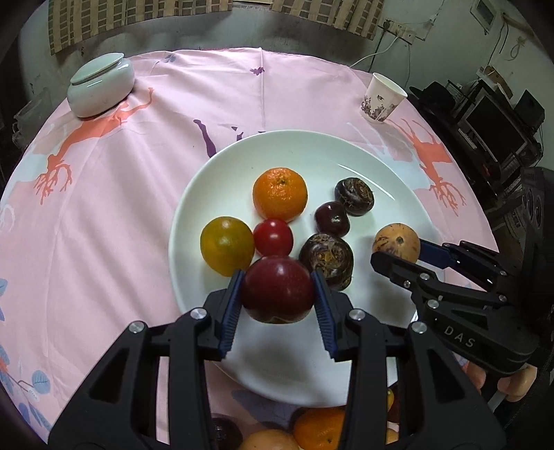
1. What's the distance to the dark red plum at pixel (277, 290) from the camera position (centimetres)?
9.9 cm from the camera.
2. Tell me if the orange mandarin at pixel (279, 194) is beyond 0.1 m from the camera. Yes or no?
Yes
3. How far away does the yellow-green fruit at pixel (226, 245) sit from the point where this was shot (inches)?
Looks like 5.3 in.
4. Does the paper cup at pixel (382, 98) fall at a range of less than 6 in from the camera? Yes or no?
No
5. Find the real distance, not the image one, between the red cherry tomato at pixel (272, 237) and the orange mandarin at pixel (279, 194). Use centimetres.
Close to 3.4 cm.
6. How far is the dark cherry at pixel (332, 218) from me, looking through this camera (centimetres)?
Around 17.6 cm.
